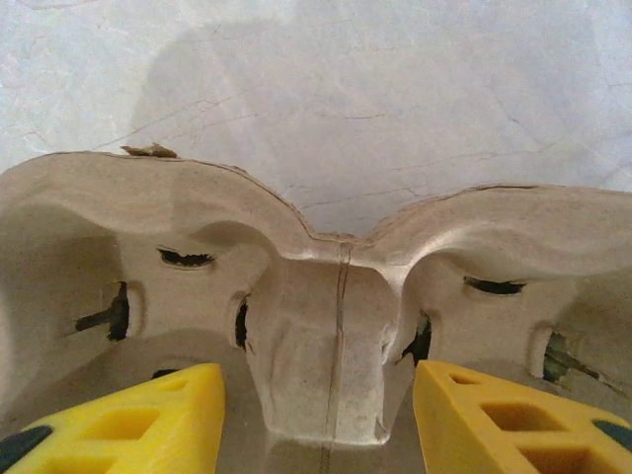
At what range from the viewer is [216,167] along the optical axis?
9.7 centimetres

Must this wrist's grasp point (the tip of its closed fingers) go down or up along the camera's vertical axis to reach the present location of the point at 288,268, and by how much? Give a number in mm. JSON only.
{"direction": "up", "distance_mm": 27}

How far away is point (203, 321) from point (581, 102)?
0.185 metres

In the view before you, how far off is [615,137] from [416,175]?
88 millimetres

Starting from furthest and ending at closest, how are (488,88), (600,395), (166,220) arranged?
(488,88)
(600,395)
(166,220)

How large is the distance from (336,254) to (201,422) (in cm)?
4.8

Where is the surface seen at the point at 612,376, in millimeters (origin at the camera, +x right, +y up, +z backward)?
(94, -43, -121)

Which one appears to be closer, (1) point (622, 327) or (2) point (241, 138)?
(1) point (622, 327)

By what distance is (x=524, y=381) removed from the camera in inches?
5.58

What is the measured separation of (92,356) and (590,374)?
17.0 cm

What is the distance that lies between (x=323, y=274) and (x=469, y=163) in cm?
11.0

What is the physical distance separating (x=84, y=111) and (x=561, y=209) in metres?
0.198

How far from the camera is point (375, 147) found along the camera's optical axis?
0.176 meters

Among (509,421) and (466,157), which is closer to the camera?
(509,421)

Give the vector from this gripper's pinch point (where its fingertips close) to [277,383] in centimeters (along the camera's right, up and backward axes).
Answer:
(-1.0, -0.3, -1.0)

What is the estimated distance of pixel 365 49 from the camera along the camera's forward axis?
17.3 centimetres

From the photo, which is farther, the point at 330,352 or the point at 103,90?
the point at 103,90

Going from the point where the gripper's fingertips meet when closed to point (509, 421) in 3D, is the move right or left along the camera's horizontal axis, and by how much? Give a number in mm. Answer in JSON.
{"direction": "right", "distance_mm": 36}

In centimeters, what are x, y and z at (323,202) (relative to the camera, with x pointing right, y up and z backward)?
(0.6, 1.6, -18.0)

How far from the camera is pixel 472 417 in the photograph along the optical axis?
65mm

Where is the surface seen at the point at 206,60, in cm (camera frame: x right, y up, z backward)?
(-4.8, 8.2, -17.8)

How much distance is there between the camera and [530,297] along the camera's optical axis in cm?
13.7

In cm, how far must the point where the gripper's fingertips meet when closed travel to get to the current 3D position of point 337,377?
0.8

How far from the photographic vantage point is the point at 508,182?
0.174m

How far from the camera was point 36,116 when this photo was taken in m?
0.185

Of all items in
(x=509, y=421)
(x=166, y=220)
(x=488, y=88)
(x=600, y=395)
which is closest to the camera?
(x=509, y=421)

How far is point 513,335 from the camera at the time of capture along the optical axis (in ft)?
0.464
